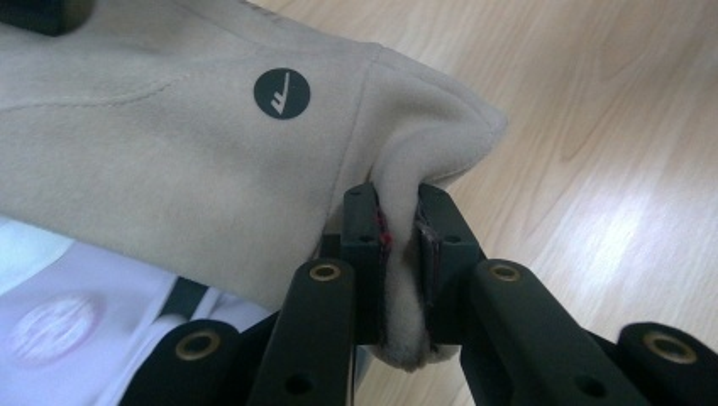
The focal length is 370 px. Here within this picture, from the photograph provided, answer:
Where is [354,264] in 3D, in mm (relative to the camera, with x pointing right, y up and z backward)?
(-1, -13, -80)

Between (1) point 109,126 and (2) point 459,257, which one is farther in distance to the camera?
(1) point 109,126

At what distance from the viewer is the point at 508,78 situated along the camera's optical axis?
9.03 inches

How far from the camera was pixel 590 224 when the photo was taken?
0.644 ft

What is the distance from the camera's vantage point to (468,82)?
234 mm

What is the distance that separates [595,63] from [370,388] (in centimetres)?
23.0

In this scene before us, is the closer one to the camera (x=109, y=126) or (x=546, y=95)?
(x=109, y=126)

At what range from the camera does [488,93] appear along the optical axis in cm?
22.9

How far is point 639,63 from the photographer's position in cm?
21.7

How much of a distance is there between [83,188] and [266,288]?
0.264 ft

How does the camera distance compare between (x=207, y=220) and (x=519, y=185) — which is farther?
(x=519, y=185)

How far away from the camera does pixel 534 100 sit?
22.2 cm

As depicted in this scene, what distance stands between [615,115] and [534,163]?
0.054 m

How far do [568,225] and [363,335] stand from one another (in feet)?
0.535

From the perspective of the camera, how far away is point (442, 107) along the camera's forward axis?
0.518 feet

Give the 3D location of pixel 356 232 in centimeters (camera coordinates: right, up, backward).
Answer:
(-0.1, -0.7, -8.4)

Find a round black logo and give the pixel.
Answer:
[281, 93]

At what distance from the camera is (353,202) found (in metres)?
0.102
